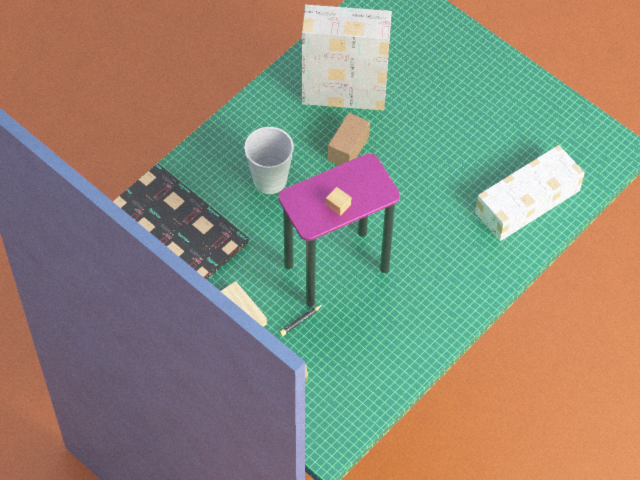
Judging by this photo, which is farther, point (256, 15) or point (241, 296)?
point (256, 15)

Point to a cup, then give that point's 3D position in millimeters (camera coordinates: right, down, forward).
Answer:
(269, 158), at (-94, -151, 3165)

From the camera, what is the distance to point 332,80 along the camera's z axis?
3.183 metres

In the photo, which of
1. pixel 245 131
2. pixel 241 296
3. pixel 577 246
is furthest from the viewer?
pixel 577 246

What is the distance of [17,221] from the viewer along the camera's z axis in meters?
2.795

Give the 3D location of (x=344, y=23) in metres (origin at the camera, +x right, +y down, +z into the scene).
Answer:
(0.044, -0.390, 3.075)

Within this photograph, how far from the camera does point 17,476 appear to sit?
3687 mm

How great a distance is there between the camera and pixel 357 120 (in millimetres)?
3178

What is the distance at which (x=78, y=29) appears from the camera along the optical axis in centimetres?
429.2

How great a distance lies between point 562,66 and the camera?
167.22 inches

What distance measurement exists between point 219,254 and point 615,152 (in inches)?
30.50

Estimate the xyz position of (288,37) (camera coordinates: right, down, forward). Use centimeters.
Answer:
(-7.9, -50.9, 428.5)

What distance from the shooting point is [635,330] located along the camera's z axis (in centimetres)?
387.8

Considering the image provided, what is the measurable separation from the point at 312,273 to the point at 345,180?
0.578 ft

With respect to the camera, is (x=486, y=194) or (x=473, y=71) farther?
(x=473, y=71)

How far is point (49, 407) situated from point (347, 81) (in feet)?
3.610

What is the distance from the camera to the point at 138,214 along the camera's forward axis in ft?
10.196

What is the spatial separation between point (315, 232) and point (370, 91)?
47.0 cm
